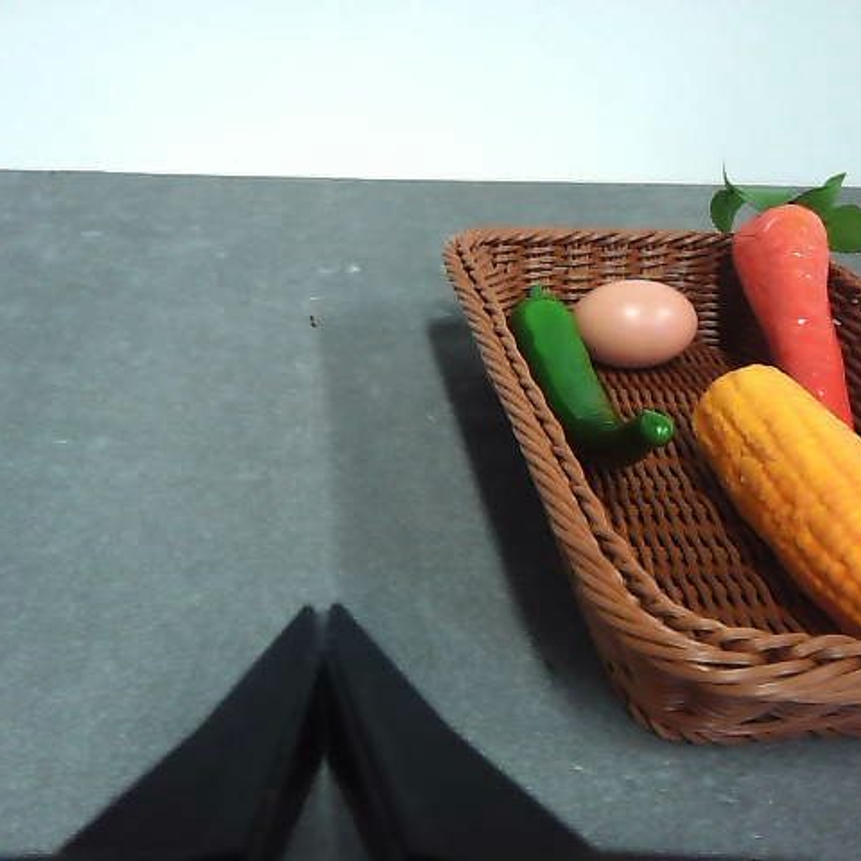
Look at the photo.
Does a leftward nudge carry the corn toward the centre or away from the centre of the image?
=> toward the centre
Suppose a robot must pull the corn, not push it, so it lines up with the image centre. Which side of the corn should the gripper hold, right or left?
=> left
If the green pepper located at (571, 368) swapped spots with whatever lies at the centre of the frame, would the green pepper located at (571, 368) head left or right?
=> left
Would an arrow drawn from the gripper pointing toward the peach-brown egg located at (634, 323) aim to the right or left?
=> right
